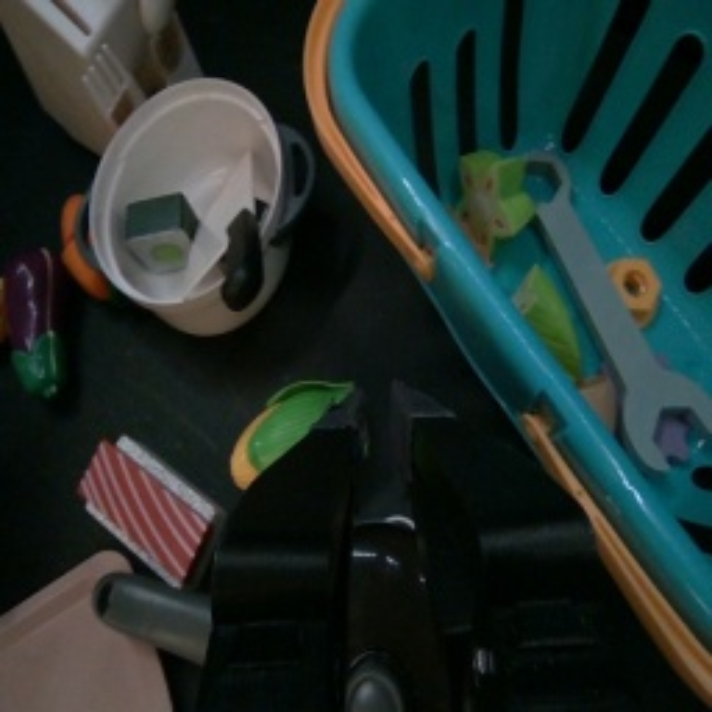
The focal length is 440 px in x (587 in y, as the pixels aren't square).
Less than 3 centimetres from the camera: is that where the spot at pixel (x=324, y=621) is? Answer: no
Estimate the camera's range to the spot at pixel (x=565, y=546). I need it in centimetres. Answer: Somewhere near 7.1 centimetres.
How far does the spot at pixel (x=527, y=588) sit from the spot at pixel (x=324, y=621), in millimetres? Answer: It's about 33 millimetres.
